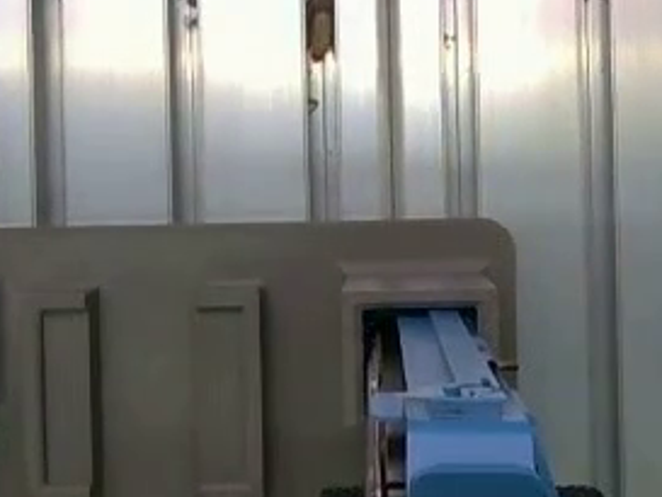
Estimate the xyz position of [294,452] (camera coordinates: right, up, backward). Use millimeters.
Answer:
(-10, -56, -277)

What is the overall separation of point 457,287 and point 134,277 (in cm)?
9.2

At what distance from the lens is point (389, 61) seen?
10.93 inches

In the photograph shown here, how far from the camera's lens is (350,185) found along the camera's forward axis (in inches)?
11.00

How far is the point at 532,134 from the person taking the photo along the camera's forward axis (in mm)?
274

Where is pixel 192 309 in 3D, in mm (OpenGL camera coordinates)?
(-37, -16, -269)

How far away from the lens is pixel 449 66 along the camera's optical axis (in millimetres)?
276

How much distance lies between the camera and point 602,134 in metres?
0.275

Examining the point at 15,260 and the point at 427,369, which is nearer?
the point at 427,369

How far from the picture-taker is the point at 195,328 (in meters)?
0.270

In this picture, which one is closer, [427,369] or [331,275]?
[427,369]

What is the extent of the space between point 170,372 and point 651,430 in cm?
13.9

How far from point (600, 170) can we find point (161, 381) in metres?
0.139

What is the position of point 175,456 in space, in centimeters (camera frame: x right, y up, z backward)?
(-4.3, -5.8, -28.0)

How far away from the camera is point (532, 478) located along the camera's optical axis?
0.131 meters

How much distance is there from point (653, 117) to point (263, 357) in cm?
13.1

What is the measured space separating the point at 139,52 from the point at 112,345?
0.084 m

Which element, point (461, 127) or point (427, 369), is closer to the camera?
point (427, 369)

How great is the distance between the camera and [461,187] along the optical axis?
0.913 ft

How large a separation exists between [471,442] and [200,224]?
154 mm

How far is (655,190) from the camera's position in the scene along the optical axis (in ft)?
0.898
